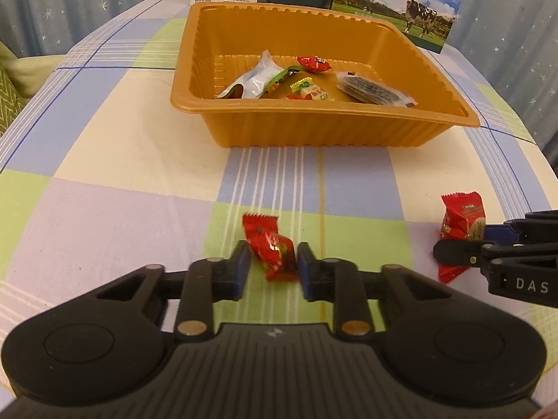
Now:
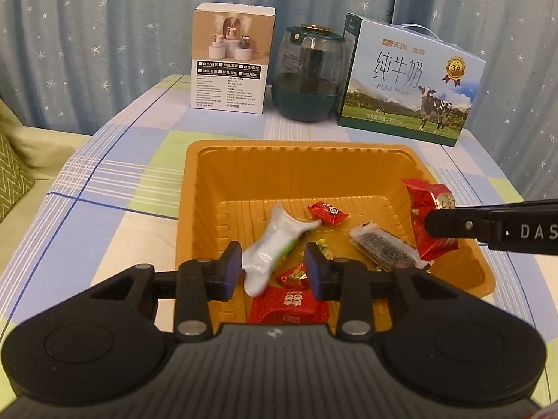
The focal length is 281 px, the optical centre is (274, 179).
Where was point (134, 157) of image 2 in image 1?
[138, 36]
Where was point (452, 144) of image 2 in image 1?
[438, 51]
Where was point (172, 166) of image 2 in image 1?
[173, 38]
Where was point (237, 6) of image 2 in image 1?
out of view
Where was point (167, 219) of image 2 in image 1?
[166, 69]
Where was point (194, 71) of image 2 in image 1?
out of view
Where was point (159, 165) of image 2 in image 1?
[161, 38]
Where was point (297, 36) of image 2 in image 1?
out of view
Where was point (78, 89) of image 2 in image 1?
[76, 15]
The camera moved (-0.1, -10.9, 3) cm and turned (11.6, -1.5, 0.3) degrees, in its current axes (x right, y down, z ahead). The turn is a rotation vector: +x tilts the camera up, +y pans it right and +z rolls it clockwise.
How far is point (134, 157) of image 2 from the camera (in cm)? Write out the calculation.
Match in image 1: (138, 36)
Lens distortion: too large to triangulate
Depth by eye ≈ 35.7 cm
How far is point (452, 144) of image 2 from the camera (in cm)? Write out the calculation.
Match in image 1: (438, 51)
Lens distortion: too large to triangulate
Depth by eye ≈ 50.9 cm
